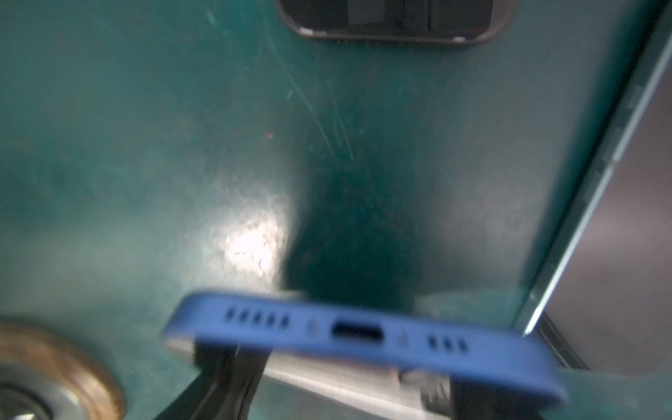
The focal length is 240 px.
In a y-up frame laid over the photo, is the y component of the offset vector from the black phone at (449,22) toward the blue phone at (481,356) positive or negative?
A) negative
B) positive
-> A
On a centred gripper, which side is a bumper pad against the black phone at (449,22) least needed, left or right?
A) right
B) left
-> B
